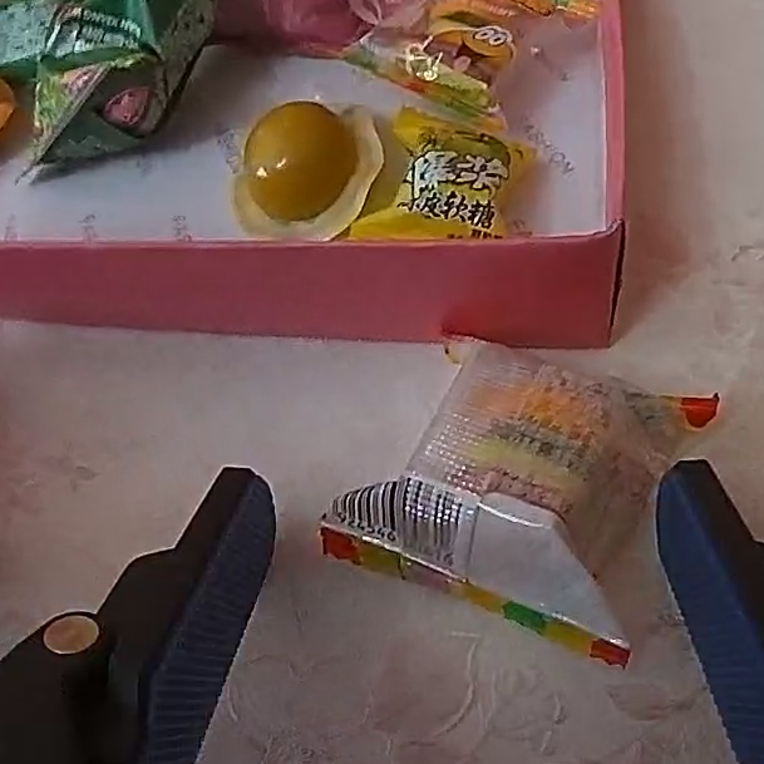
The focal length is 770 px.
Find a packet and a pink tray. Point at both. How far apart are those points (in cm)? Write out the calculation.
Packet: at (532, 477), depth ≈ 10.9 cm
Pink tray: at (526, 290), depth ≈ 13.1 cm
Difference across the image ≈ 2.7 cm
Depth difference = 13.1 - 10.9 = 2.2 cm
Straight-line distance = sqrt(difference across the image^2 + depth difference^2) = sqrt(2.7^2 + 2.2^2) = 3.5 cm
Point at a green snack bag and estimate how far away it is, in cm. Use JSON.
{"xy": [122, 52], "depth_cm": 17.4}
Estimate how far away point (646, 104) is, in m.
0.194
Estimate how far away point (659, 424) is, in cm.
12.4
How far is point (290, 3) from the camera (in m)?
0.197
